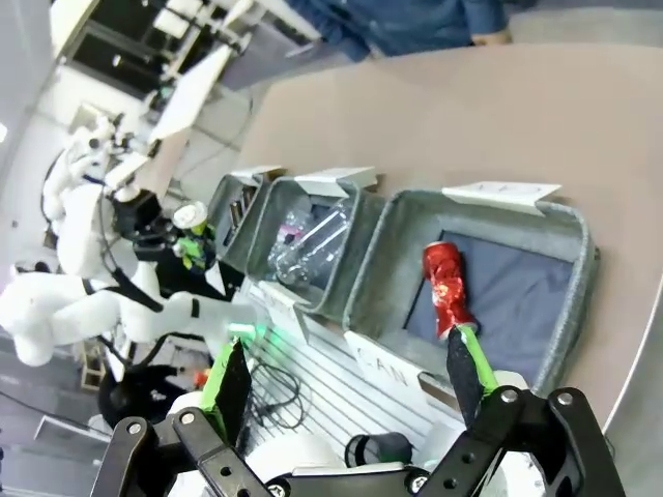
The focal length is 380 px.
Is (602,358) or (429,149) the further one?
(429,149)

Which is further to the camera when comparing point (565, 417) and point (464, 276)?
point (464, 276)

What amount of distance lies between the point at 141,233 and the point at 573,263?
0.617 m

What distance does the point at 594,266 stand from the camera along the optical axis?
0.375m

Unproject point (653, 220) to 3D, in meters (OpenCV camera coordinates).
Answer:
(0.384, -0.042, 0.334)

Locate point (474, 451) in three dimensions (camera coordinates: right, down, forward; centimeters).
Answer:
(3.2, 4.4, 7.3)

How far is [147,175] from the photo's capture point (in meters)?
2.376

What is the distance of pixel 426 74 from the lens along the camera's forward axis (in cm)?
69.0

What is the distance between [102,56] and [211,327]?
5.630 meters

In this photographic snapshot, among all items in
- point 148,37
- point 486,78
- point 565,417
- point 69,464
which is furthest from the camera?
point 148,37

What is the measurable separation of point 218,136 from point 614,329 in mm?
2863

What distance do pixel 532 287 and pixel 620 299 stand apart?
11.6 centimetres

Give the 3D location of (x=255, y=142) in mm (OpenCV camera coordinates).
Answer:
(-244, -362, 1161)

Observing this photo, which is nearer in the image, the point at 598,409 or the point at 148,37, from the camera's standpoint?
the point at 598,409

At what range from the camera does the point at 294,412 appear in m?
0.871

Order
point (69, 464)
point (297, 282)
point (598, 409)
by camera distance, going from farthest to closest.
point (69, 464), point (297, 282), point (598, 409)

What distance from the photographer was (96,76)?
15.153 feet

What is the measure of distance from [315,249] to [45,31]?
495.3 cm

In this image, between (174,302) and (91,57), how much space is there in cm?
565.2

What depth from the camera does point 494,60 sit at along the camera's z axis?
0.573m

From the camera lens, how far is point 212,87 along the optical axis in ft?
6.375

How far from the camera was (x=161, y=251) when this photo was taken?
56.6 centimetres

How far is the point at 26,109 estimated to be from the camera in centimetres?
384.5
